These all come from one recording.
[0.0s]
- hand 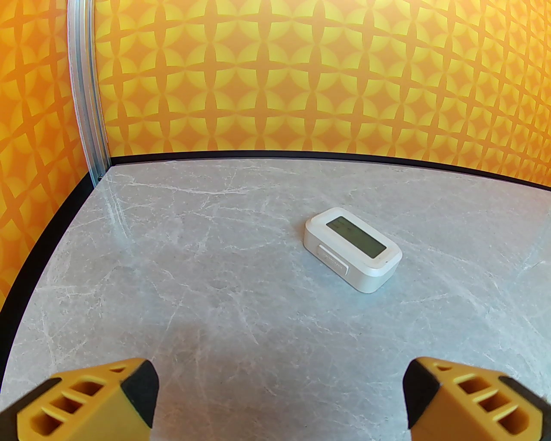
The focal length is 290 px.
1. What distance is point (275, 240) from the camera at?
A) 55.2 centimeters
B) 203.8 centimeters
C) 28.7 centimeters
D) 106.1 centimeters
C)
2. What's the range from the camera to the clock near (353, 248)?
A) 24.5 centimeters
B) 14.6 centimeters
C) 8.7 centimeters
A)
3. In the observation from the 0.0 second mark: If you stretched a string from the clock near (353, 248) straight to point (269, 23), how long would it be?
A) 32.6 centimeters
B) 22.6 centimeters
A)
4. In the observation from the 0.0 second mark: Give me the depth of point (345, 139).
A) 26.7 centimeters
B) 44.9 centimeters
B)
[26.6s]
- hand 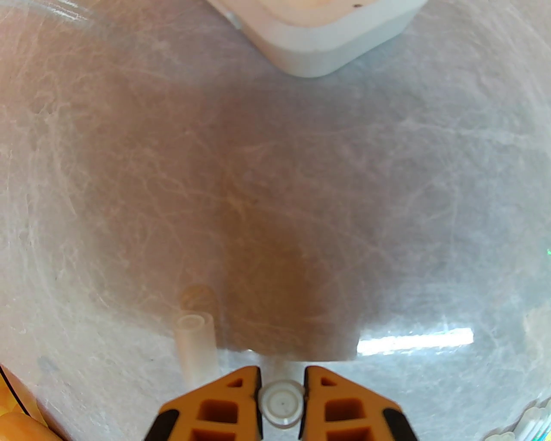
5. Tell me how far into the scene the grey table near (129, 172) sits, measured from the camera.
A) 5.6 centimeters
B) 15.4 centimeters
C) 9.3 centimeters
C)
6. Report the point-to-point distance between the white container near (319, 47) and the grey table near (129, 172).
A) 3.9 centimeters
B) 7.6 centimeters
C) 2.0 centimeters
B)
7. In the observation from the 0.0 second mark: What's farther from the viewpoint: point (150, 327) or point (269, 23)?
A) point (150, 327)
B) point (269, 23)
B)
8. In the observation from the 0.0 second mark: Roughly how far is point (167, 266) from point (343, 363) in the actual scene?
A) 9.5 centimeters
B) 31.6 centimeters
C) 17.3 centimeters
C)
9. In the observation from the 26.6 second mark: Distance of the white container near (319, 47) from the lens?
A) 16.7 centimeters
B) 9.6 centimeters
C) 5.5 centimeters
C)
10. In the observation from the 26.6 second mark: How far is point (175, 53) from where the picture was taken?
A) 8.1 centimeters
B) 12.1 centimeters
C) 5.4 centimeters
A)
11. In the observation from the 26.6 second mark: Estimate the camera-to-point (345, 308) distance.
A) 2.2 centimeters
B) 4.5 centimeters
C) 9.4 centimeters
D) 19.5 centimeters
C)
